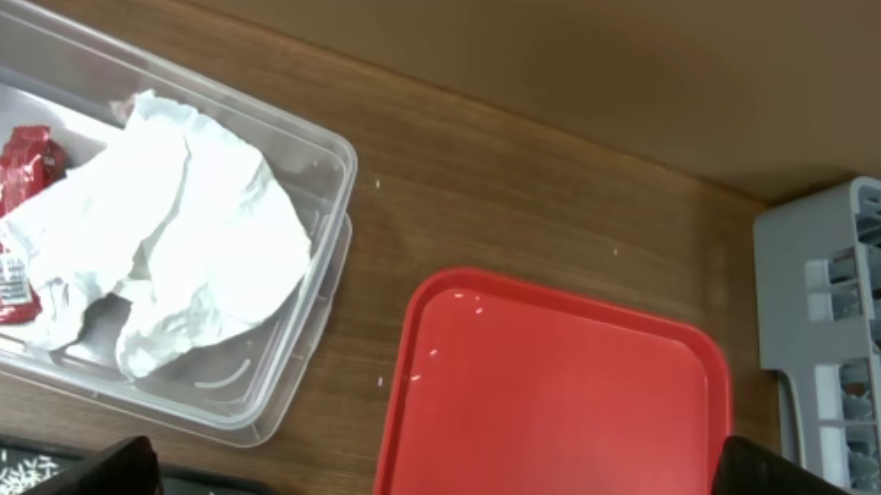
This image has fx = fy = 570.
Please say distance from gripper finger tip until the red wrapper. (Unit: cm) A rough figure will do. Say it as you would aloud. thirty-nine centimetres
